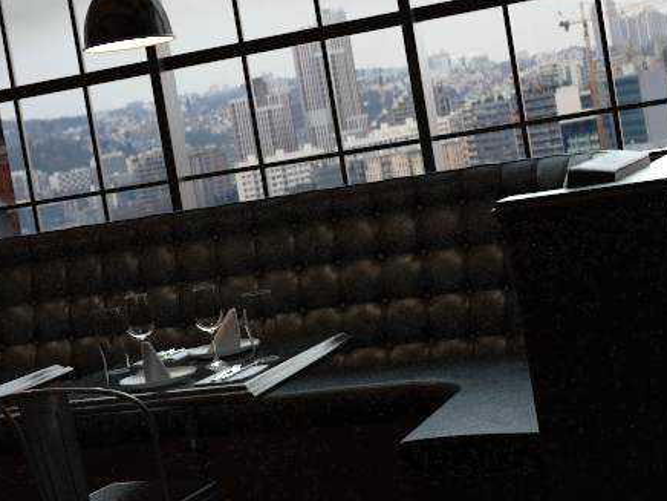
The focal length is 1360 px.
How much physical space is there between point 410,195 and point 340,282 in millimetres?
452

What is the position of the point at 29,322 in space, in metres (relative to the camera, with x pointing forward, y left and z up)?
(5.96, 1.33, -0.31)

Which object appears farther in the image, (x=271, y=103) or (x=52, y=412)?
(x=271, y=103)

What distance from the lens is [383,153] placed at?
5.96 metres

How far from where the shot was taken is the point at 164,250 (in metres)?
5.74

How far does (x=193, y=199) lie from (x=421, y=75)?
1.27m

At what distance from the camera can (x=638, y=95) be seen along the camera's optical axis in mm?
5547

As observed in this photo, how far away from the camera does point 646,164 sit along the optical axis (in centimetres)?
417

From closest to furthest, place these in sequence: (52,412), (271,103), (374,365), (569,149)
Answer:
1. (52,412)
2. (374,365)
3. (569,149)
4. (271,103)

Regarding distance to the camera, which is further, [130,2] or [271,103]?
[271,103]

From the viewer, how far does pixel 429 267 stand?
17.4 feet

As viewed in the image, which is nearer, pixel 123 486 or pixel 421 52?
pixel 123 486

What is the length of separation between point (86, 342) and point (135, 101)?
1208 millimetres

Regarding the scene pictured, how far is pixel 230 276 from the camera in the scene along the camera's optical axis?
18.5 ft

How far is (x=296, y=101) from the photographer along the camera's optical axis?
6.07m

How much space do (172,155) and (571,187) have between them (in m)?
2.94

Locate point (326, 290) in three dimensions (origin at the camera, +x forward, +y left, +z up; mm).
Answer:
(5451, 27, -159)

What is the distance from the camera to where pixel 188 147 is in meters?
6.29

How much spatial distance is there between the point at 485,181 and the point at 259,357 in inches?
56.9

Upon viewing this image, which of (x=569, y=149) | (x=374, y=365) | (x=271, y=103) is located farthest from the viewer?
(x=271, y=103)

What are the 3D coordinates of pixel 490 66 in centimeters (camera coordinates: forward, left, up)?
(574, -67, 78)

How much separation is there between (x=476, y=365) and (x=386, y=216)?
800 millimetres

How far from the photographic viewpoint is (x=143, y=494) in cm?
399
